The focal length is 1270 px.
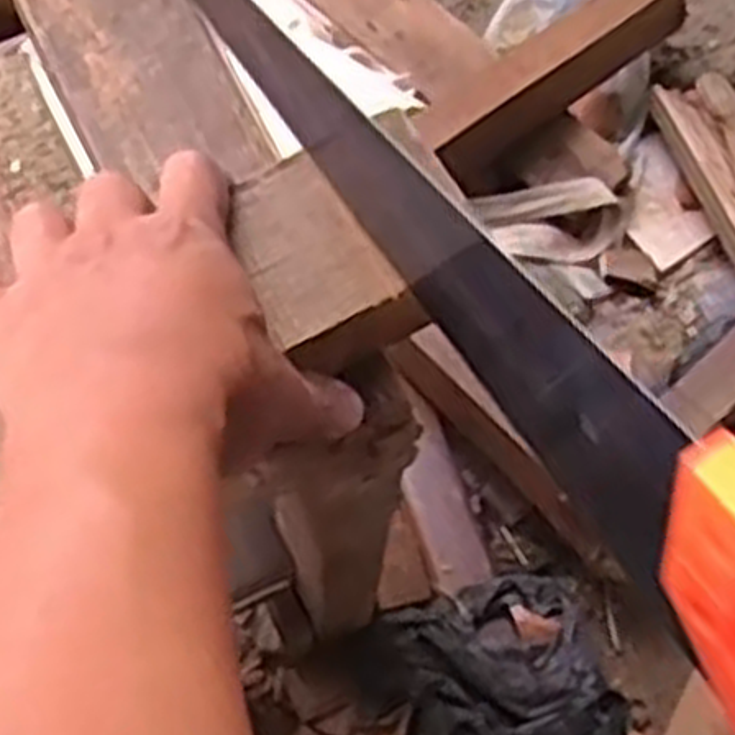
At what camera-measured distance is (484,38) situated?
38.24 inches

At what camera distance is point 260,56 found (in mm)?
429

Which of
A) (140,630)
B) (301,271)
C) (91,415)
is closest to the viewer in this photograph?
(140,630)

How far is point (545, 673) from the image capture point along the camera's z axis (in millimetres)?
758

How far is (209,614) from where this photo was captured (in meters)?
0.262

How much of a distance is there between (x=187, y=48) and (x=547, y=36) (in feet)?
1.592

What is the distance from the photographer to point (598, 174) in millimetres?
918

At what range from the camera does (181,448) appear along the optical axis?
29.7cm

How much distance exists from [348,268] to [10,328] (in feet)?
0.361

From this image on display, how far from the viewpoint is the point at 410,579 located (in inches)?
30.44

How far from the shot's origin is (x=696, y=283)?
93.5 cm

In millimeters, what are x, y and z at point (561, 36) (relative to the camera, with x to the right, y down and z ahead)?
(140, -239, 915)

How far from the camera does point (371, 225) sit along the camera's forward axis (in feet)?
1.382

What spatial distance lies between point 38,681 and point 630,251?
776 millimetres

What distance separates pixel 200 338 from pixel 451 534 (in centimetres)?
48.9

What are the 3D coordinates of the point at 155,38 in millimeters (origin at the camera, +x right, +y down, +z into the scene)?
(-85, -131, 503)

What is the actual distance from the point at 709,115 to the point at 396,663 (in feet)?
1.530

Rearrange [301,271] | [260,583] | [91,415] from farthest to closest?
1. [260,583]
2. [301,271]
3. [91,415]

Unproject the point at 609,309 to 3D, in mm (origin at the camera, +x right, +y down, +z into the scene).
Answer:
(175, -42, 916)

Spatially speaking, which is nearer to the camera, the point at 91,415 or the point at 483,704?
the point at 91,415

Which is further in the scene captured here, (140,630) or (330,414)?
(330,414)

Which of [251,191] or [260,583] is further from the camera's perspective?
[260,583]

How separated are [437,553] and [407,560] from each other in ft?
0.094
